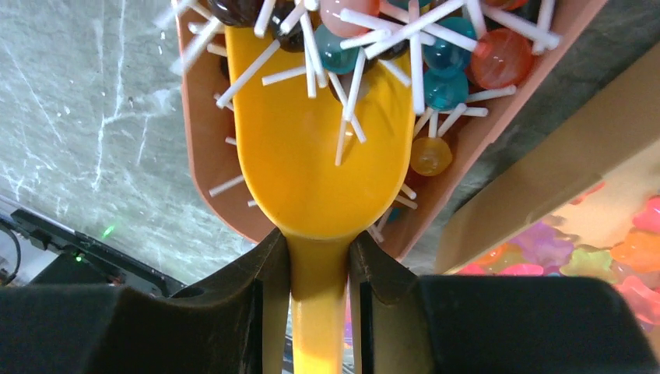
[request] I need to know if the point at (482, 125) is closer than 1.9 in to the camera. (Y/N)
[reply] N
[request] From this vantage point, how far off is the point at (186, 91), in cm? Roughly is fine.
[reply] 13 cm
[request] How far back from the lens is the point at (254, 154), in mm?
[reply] 123 mm
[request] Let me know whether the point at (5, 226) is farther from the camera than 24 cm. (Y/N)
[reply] Y
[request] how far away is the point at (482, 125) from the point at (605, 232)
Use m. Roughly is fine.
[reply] 0.08 m
